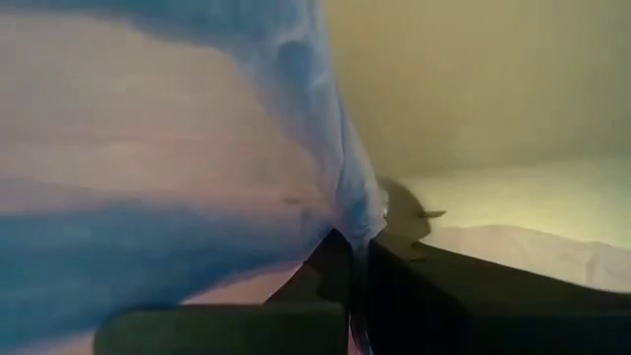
**Work out how far the pale lilac bag at (149,168) is from the camera's viewpoint. (Unit: inches)**
6.2

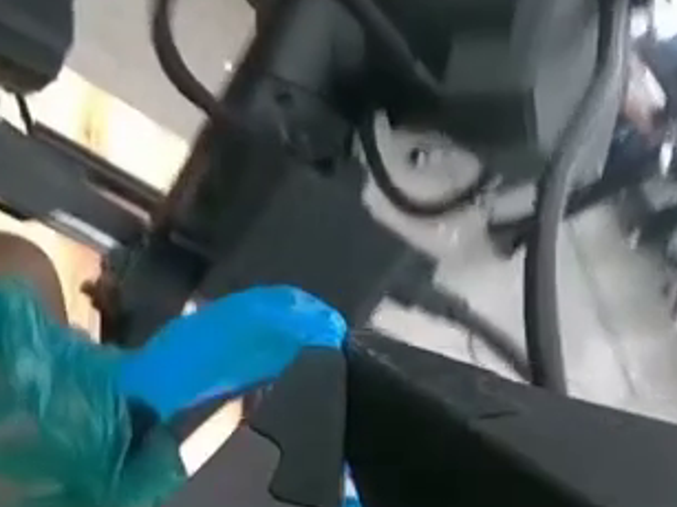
**Work out how far the spot at (199,228) is from the camera's viewpoint. (Unit: inches)**
8.9

